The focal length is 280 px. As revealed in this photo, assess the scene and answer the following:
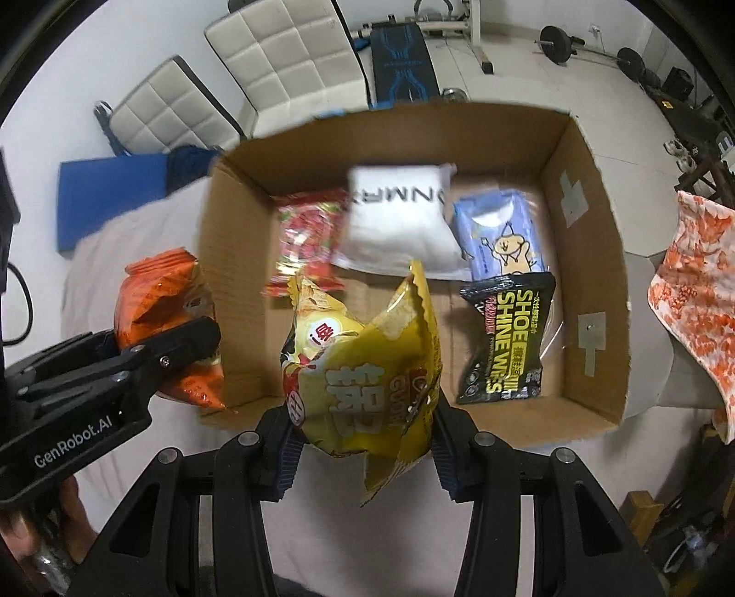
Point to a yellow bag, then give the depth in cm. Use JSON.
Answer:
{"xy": [363, 368], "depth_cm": 8.1}

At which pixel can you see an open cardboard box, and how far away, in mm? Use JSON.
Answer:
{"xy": [592, 257], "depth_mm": 172}

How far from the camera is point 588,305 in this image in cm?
18.4

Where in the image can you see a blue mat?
[110, 193]

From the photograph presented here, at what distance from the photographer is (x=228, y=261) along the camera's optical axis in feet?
0.826

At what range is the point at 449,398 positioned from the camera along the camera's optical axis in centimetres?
25.2

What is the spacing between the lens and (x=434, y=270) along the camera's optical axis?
24.1 cm

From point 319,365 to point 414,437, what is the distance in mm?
39

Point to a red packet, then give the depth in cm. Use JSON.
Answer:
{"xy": [308, 239], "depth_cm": 27.0}

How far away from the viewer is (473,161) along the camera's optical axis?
0.243 metres

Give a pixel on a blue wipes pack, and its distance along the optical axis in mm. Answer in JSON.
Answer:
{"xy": [500, 234], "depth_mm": 227}

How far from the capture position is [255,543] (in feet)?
0.136

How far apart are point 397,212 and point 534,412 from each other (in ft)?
0.673

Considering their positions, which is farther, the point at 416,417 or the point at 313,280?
the point at 313,280

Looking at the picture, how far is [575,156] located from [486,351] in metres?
0.192

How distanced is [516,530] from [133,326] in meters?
0.152

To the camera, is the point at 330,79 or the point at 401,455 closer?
the point at 401,455

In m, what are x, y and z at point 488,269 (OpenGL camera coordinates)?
(0.107, 0.037, -0.227)

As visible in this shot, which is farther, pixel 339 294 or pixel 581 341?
pixel 339 294

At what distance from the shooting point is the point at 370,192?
9.27 inches

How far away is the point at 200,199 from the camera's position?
368 mm

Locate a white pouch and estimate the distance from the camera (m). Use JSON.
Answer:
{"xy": [397, 221], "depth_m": 0.227}

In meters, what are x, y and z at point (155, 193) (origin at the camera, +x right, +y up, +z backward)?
(-0.720, 0.408, -0.709)
